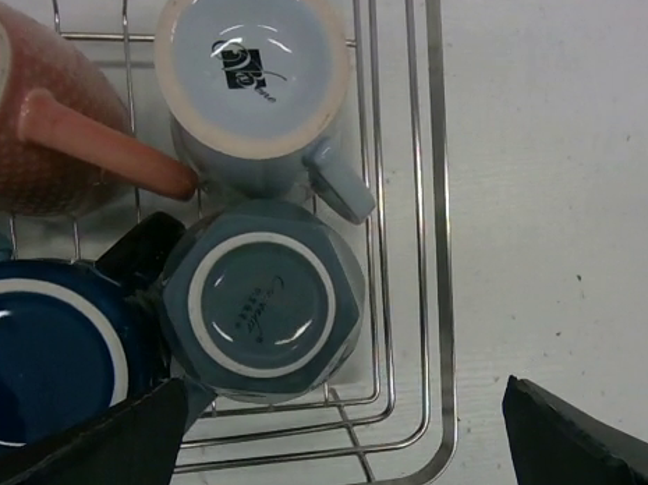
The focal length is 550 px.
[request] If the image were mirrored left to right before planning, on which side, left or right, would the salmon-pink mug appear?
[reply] Right
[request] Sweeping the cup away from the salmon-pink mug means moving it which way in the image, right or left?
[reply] Right
